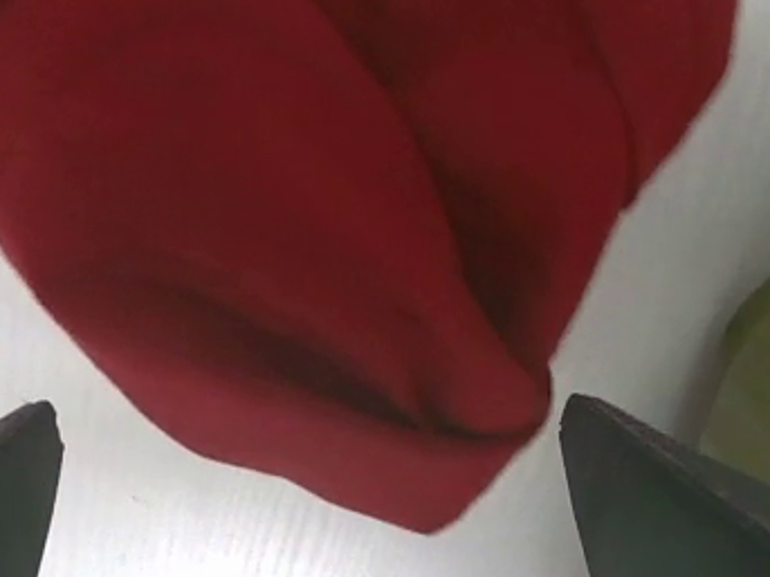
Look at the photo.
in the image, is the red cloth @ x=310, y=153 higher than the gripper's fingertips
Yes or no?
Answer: yes
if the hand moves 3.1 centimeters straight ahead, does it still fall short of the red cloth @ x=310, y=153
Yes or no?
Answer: yes
